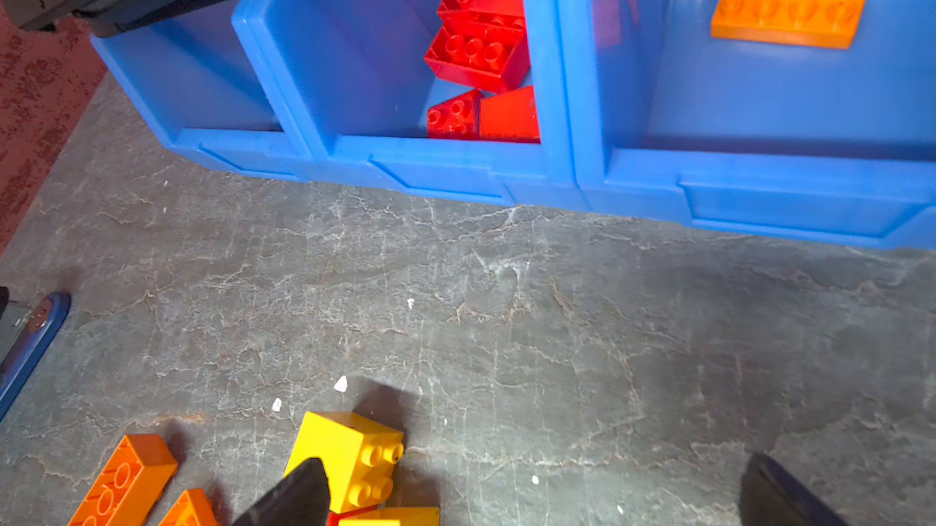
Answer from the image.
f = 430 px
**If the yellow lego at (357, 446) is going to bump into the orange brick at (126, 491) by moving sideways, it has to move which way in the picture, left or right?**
left

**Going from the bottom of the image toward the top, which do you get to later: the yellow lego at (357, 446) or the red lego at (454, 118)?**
the red lego

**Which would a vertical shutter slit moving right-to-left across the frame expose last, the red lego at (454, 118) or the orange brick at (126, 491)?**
the orange brick

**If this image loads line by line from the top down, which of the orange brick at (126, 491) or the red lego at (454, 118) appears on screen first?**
the red lego

